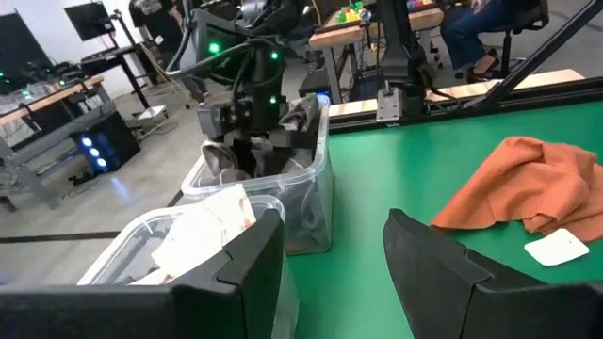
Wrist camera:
(1) Which sits closer to the camera, the surface at (516, 234) or the surface at (132, 140), in this frame?
Solution: Going with the surface at (516, 234).
(2) In three-dimensional space, how far apart are the surface at (303, 159) and the surface at (423, 248)? [inches]
Solution: That's roughly 13.1 inches.
(3) The surface at (367, 259) to the surface at (13, 236), how far? [inches]
Solution: approx 132.1 inches
(4) Would the surface at (423, 248) be farther from the viewpoint than the surface at (116, 141)? True or false?
Solution: false
(5) how far between the surface at (132, 140) and the surface at (516, 234)
[inches]
Solution: Around 148.4 inches.
